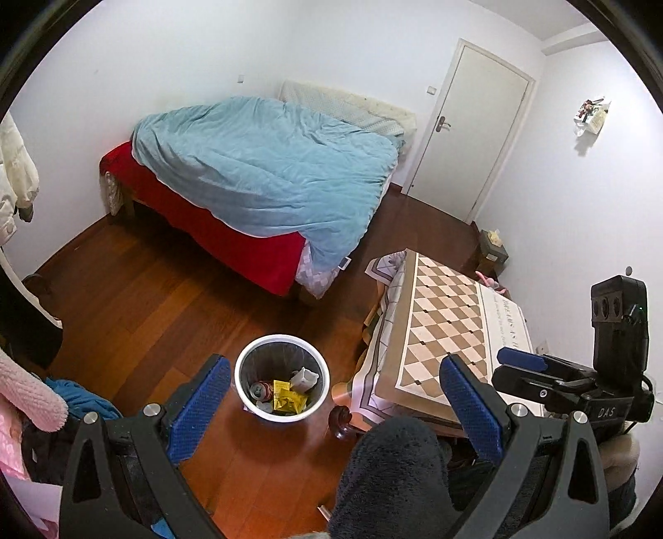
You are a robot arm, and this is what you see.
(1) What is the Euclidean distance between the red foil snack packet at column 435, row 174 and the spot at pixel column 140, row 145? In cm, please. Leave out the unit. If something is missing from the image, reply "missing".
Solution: missing
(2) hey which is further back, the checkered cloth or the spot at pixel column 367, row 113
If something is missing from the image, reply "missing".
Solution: spot at pixel column 367, row 113
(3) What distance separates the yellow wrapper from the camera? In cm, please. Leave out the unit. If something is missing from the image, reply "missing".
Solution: 64.3
